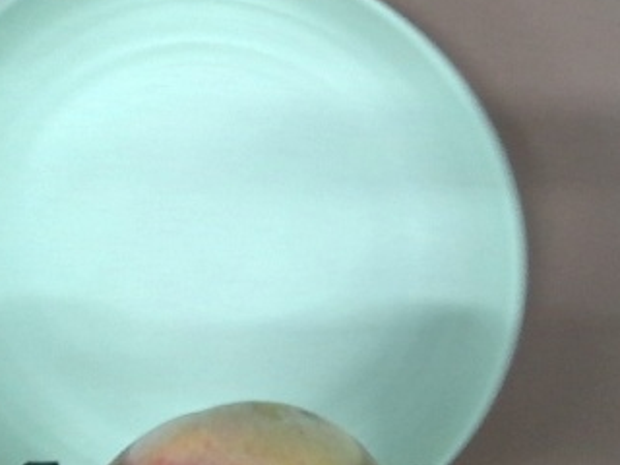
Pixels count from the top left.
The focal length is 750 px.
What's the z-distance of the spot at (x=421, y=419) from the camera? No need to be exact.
0.28 m
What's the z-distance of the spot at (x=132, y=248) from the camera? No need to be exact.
0.28 m
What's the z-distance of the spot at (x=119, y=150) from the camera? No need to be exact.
0.27 m
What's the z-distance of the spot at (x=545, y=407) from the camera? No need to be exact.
0.30 m
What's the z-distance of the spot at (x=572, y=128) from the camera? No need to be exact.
0.27 m
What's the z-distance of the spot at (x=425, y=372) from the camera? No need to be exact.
0.28 m
